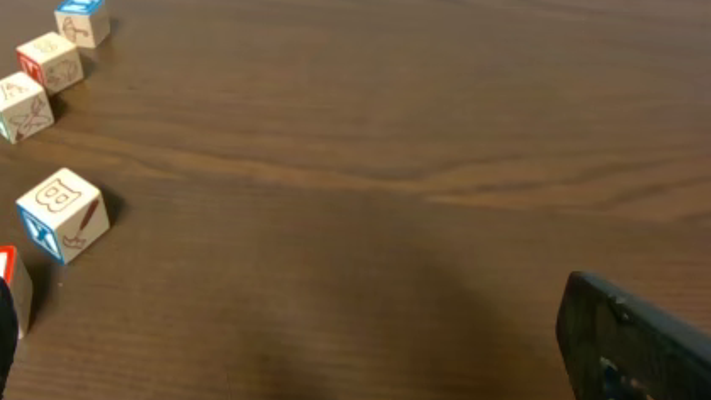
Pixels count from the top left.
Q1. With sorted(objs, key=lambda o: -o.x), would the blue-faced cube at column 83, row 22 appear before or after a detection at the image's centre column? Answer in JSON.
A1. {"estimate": "after"}

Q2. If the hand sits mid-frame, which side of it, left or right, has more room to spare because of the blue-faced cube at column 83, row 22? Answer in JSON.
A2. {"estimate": "right"}

